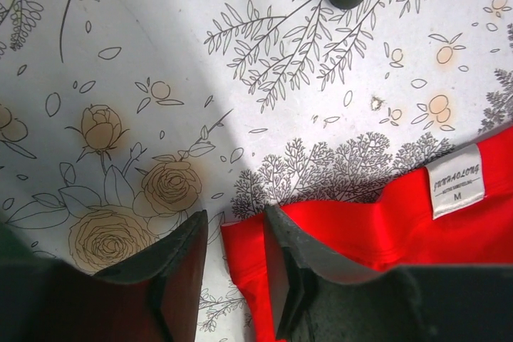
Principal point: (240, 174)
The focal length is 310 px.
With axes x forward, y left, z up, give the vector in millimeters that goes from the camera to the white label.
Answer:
(167, -119, 2)
